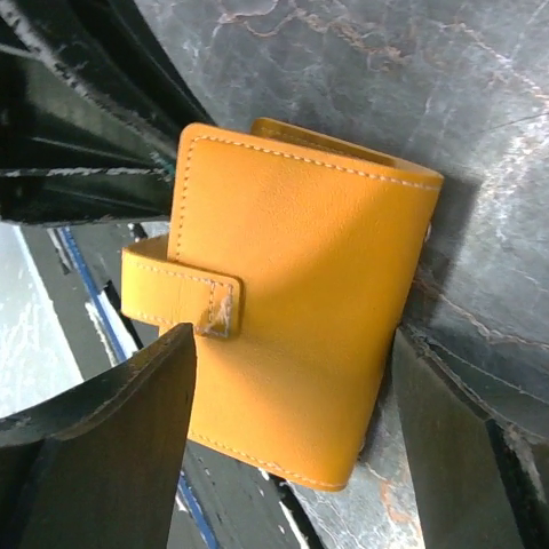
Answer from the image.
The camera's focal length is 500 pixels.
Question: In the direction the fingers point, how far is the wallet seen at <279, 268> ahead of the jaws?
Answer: about 0.3 in

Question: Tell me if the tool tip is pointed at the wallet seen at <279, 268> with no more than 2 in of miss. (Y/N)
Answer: Y

